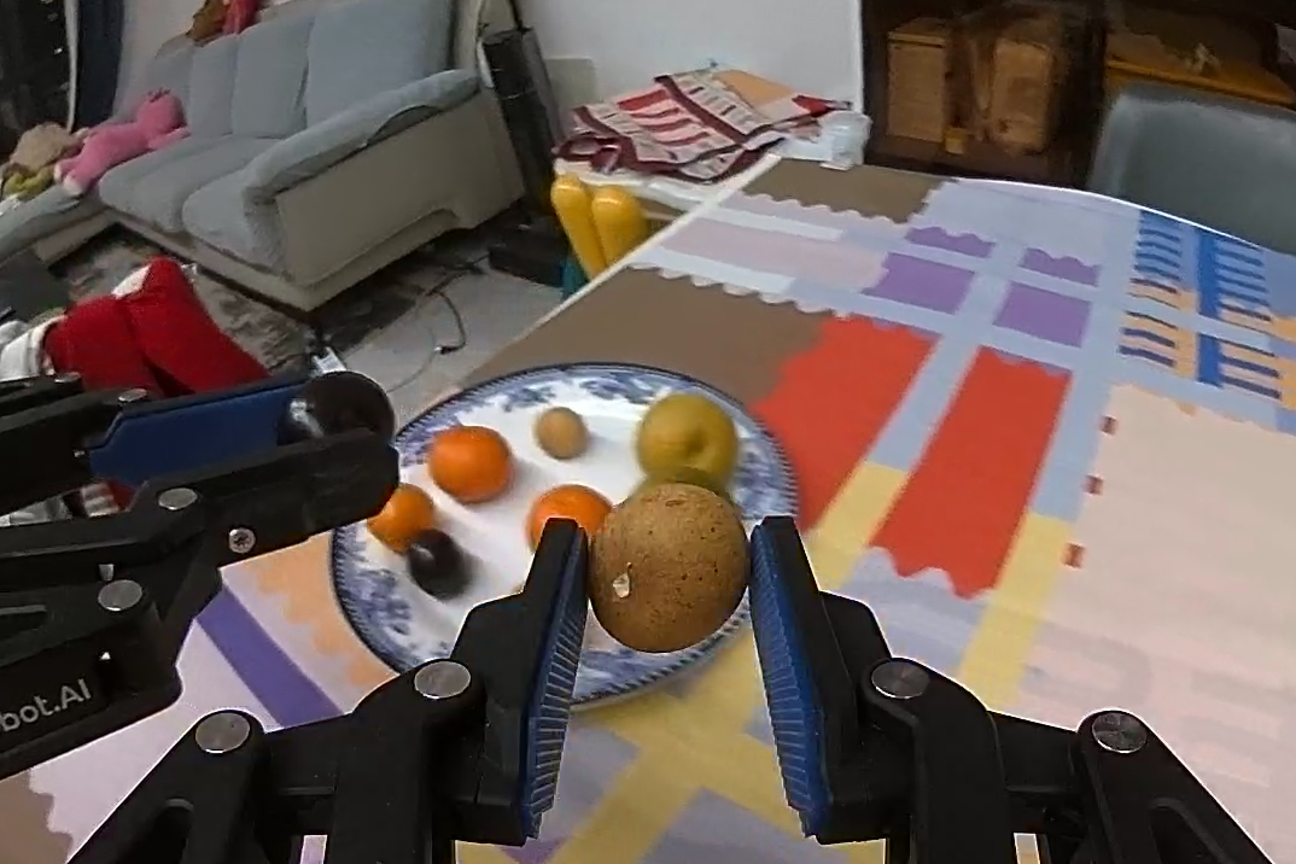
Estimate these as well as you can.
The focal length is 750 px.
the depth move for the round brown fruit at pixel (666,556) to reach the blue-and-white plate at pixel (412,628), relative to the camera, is farther
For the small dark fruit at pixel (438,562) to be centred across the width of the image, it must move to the right.
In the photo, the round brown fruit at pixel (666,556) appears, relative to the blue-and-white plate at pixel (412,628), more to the right.
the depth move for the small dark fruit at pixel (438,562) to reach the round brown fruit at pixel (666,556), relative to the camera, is closer
